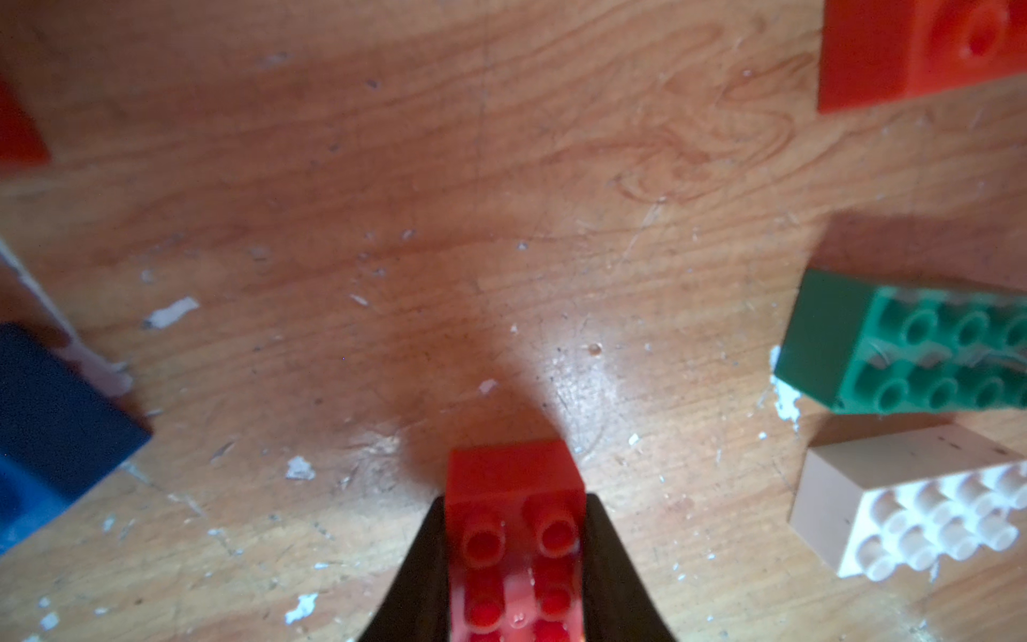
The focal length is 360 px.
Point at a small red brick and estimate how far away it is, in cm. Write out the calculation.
Location: (514, 468)
Edge pixels: (447, 541), (580, 541)
Size in the image = 580 − 447 = 133 px
Physical size ≈ 3.0 cm
Distance = focal length × physical size / size in the image = 360 × 3.0 / 133 = 8.1 cm
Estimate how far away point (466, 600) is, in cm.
8.0
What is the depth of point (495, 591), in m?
0.08
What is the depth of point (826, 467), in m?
0.12
